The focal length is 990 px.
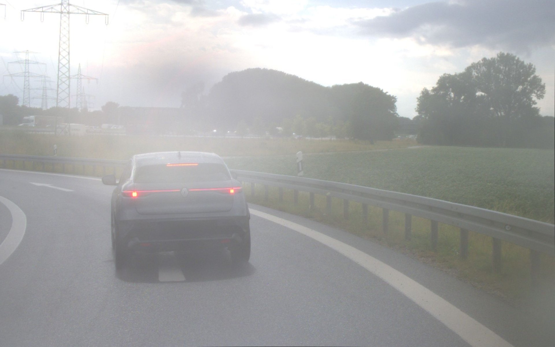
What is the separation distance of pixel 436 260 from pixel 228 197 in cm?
321

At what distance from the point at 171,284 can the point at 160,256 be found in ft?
1.17

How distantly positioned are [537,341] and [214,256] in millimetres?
5060

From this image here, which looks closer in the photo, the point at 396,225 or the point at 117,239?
the point at 117,239

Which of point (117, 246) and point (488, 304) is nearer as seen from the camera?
point (488, 304)

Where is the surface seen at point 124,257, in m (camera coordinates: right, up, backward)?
(-1.79, -1.03, -11.73)

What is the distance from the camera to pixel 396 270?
39.7ft

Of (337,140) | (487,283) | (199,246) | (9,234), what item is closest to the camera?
(487,283)

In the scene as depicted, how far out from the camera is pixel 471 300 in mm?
9733

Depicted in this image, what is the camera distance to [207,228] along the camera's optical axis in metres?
11.9

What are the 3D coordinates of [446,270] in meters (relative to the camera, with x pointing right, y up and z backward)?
(2.11, -1.23, -12.23)

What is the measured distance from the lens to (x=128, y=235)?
11776 millimetres

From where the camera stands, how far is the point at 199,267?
11854mm

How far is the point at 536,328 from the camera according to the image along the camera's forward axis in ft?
26.6

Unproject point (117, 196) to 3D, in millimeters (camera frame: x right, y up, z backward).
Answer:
(-1870, -315, -11733)

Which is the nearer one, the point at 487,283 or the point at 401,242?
the point at 487,283

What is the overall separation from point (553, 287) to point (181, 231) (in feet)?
14.2

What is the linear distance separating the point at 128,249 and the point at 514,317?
4887 mm

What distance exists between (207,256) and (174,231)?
1.77 feet

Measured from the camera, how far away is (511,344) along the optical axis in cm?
751

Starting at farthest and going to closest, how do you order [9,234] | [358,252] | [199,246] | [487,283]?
[9,234] > [358,252] > [199,246] > [487,283]

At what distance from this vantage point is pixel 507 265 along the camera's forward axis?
11.4 metres

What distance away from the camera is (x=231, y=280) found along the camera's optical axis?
1182 cm
